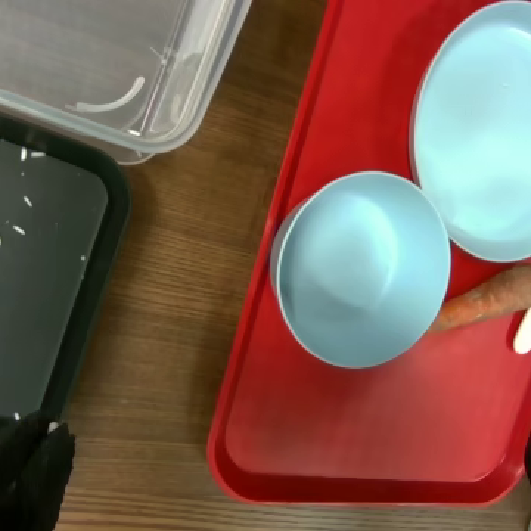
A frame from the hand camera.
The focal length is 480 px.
Query: My fingers vs the red tray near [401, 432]: how far apart, left to right, in mm? Roughly is fine.
Result: Right: 82 millimeters
Query: Is the fingertip distance to the white spoon shorter than 700 millimeters? Write 1 for yes and 0 for no.
Result: 1
Query: What distance is the orange carrot from the robot's fingertips, in mm? Roughly is fine.
Result: 315 millimeters
Query: How far is the red tray in front of your fingers, counting only the gripper's forward direction, in mm? Roughly is fine.
Result: 212 millimeters
